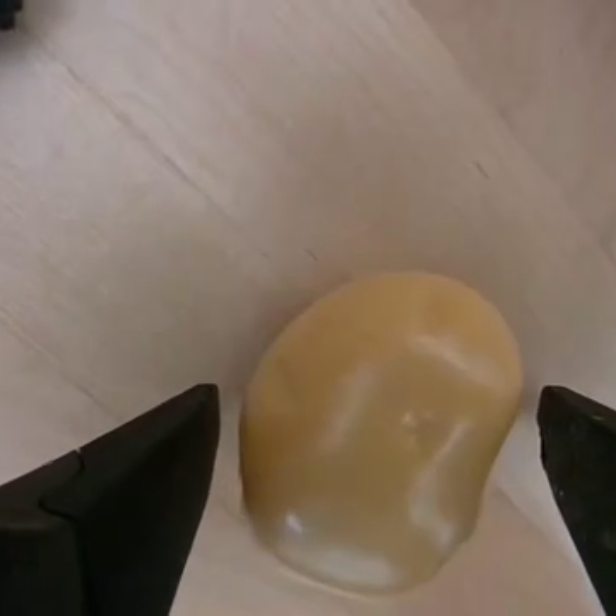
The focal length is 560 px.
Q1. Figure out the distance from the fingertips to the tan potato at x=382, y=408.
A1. Around 25mm to the tan potato at x=382, y=408.

